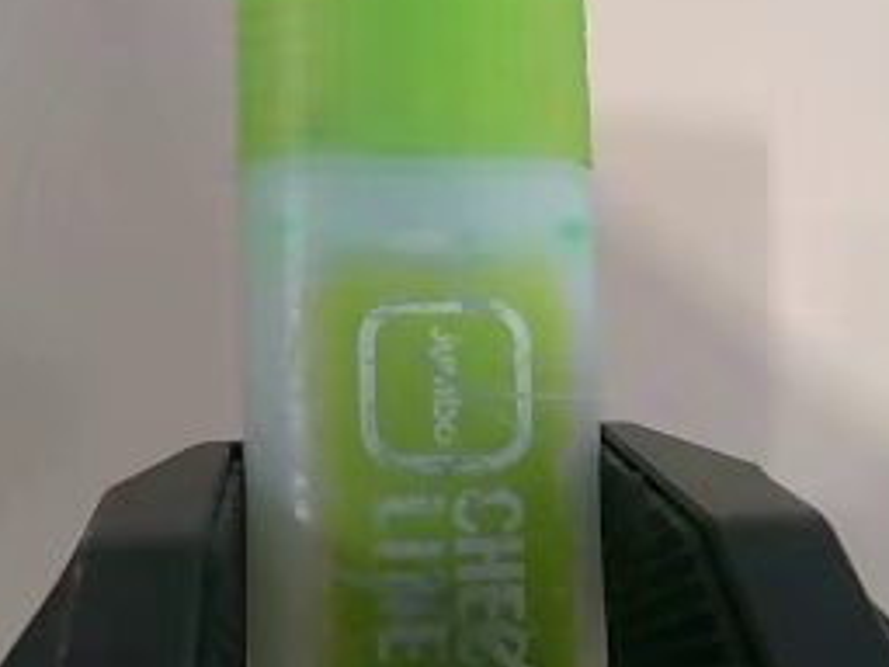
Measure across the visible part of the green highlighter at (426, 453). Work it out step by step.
Physical size: about 2.3 cm
Endpoints: (249, 459), (597, 449)
Size in the image = sqrt((597 - 249)^2 + (459 - 449)^2) = 348 px
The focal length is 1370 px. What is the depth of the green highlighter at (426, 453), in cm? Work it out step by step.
Distance from the camera = focal length * physical size / size in the image = 1370 * 2.3 / 348 = 9.1 cm
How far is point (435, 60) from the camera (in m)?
0.093
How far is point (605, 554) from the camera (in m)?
0.089
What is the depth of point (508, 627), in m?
0.087
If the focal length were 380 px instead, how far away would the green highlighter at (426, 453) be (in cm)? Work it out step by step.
Distance from the camera = focal length * physical size / size in the image = 380 * 2.3 / 348 = 2.5 cm
